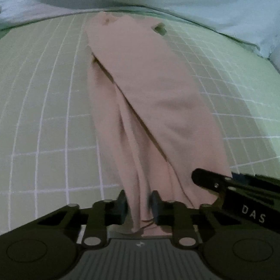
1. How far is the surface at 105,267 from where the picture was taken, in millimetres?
40 millimetres
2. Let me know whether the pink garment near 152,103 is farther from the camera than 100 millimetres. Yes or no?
yes
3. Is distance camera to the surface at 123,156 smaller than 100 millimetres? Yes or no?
no
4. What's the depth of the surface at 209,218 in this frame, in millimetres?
72 millimetres
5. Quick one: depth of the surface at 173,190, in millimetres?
151 millimetres
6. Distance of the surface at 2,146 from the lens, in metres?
0.145 metres
